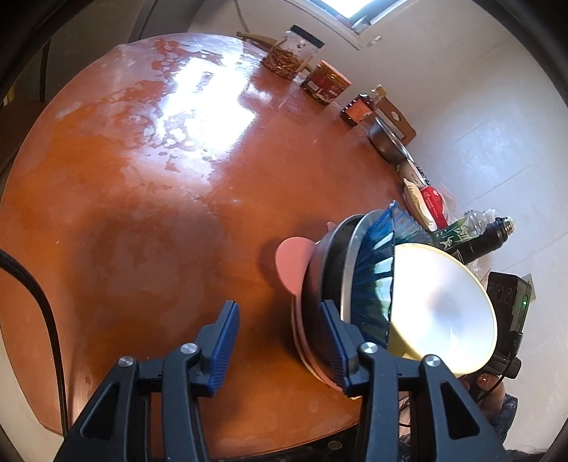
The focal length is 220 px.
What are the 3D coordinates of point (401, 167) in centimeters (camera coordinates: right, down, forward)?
(37.5, -21.1, 61.8)

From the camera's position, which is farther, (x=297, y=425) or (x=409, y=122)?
(x=409, y=122)

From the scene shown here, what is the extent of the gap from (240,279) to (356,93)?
4.969 ft

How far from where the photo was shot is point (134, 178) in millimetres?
133

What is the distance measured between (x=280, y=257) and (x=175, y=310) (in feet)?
0.249

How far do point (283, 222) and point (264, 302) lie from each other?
8.0cm

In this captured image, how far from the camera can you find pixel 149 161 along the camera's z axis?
146mm

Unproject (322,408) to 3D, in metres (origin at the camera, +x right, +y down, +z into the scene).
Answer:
(0.032, 0.144, 0.135)

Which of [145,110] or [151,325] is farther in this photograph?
[145,110]

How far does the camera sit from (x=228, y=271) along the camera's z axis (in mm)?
149

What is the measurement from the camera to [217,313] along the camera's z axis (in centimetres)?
13.0

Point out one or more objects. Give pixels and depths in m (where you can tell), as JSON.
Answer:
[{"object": "blue fluted bowl", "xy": [373, 264]}, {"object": "round wooden table", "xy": [147, 199], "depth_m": 0.133}, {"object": "dark bowl", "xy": [315, 281], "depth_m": 0.131}, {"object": "yellow handled bowl", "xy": [441, 306]}, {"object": "pink eared plate", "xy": [291, 260], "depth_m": 0.149}]

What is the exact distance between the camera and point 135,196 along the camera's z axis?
0.128 m

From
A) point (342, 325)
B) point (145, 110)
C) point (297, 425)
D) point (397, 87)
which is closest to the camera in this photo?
point (342, 325)

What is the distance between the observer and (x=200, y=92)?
0.740 ft

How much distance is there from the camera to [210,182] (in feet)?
0.572

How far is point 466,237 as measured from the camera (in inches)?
17.32

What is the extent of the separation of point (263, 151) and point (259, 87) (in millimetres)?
190
